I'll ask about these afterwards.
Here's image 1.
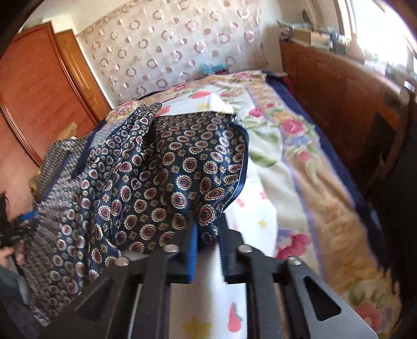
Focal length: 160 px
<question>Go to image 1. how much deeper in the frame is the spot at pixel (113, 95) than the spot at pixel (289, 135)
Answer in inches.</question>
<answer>Roughly 48.5 in.</answer>
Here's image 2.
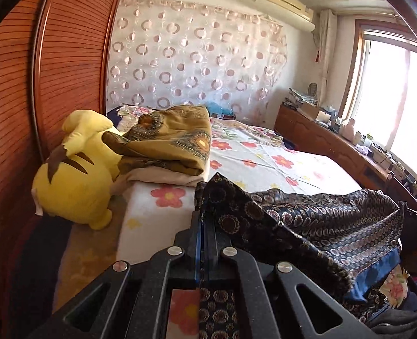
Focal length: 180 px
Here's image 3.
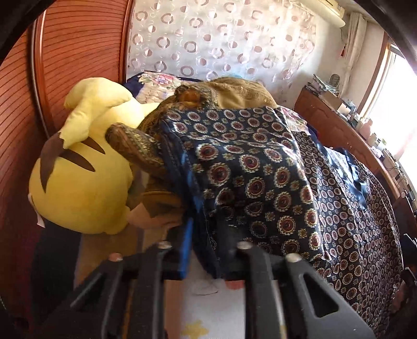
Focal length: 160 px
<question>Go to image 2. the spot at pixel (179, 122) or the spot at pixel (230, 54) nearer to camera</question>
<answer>The spot at pixel (179, 122) is closest.</answer>
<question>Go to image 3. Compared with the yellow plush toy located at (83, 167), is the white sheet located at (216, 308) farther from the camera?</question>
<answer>no</answer>
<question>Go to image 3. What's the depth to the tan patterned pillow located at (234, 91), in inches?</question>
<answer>8.9 in.</answer>
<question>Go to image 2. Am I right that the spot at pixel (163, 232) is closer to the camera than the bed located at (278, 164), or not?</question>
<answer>yes</answer>
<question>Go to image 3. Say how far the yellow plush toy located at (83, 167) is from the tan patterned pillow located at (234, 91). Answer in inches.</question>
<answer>approx 11.2 in</answer>
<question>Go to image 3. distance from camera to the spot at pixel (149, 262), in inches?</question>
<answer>I'd estimate 2.4 in.</answer>
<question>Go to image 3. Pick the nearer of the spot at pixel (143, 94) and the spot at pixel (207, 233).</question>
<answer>The spot at pixel (207, 233).</answer>
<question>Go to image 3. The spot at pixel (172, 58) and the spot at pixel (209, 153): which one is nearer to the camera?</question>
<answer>That would be the spot at pixel (209, 153).</answer>
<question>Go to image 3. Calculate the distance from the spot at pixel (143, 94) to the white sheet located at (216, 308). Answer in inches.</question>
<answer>Roughly 35.5 in in a straight line.</answer>
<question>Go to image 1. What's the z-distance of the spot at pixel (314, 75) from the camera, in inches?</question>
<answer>Around 37.1 in.</answer>
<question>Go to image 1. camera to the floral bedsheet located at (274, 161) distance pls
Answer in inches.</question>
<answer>It's roughly 20.6 in from the lens.</answer>
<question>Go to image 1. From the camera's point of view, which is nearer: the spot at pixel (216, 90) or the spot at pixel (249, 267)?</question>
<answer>The spot at pixel (249, 267) is the nearer one.</answer>
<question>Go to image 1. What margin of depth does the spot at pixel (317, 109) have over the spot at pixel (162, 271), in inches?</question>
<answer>The spot at pixel (317, 109) is 41.4 in farther back.</answer>
